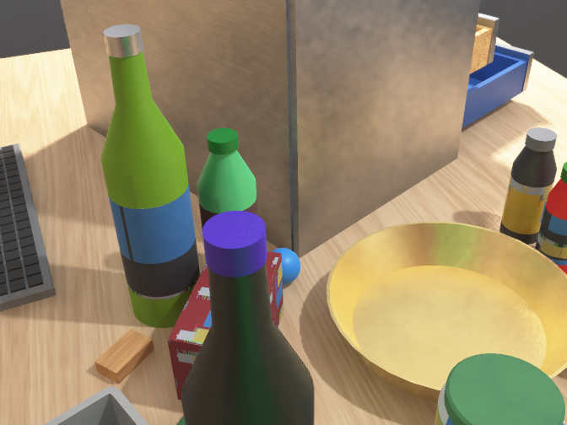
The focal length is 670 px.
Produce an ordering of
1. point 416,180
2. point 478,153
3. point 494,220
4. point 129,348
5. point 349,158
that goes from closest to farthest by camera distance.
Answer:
point 129,348
point 349,158
point 494,220
point 416,180
point 478,153

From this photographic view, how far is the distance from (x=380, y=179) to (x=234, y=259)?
0.537 metres

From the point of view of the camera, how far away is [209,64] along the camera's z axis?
2.392 ft

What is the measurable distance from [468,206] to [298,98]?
1.011 feet

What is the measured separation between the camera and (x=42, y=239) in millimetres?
798

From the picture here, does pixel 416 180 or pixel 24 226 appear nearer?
pixel 24 226

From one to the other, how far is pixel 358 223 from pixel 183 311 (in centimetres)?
30.5

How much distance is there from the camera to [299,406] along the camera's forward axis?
36.0cm

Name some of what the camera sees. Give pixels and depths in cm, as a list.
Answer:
- pan (457, 304): 69.4 cm
- bottle (148, 189): 58.3 cm

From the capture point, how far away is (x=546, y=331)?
65.9cm

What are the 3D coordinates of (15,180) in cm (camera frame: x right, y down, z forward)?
(-36.4, -4.3, 89.0)

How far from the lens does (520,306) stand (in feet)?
2.265

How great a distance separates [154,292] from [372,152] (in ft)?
0.999

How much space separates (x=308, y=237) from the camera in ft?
2.504

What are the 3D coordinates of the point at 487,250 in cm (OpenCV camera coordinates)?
(22.0, 4.2, 72.9)

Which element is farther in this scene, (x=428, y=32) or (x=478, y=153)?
(x=478, y=153)

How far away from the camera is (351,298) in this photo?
694 mm

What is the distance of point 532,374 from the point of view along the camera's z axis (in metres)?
0.477
